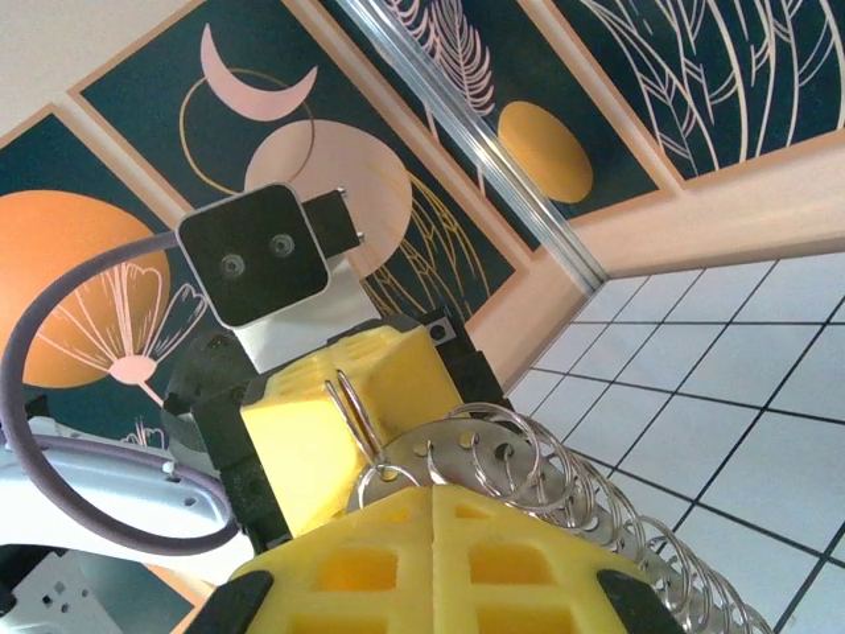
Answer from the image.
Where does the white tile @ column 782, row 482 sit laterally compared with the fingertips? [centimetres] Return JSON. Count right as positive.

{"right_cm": 25.5}

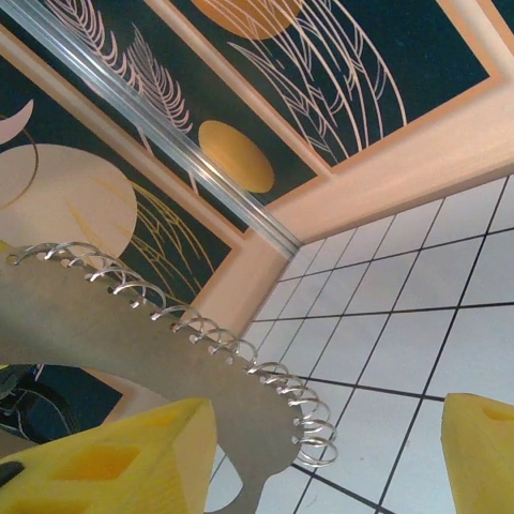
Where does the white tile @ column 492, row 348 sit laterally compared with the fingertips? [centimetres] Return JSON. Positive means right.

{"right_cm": 14.7}

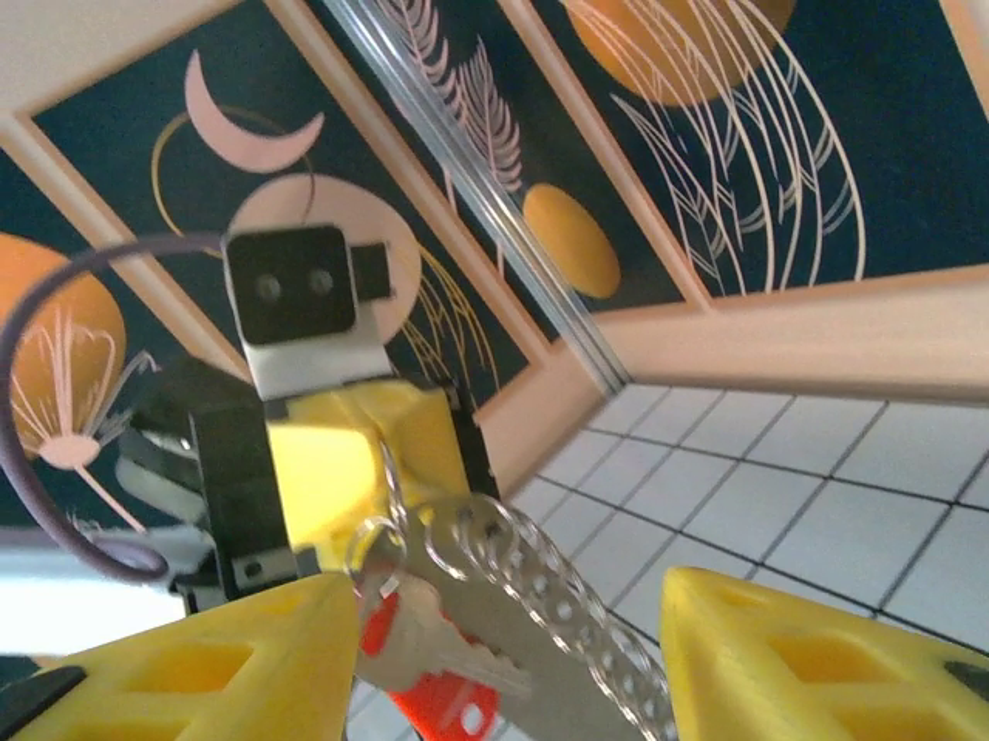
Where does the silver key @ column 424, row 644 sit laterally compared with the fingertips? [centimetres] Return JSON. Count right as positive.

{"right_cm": -2.0}

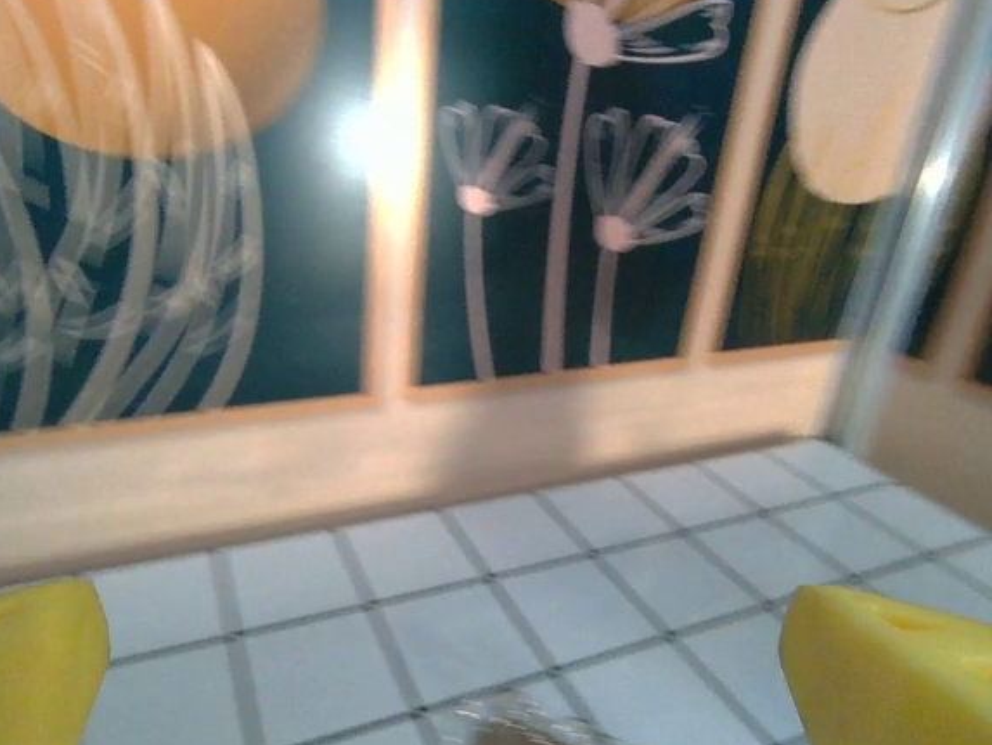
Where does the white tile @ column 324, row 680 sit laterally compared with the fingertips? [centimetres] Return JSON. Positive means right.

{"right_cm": -7.5}

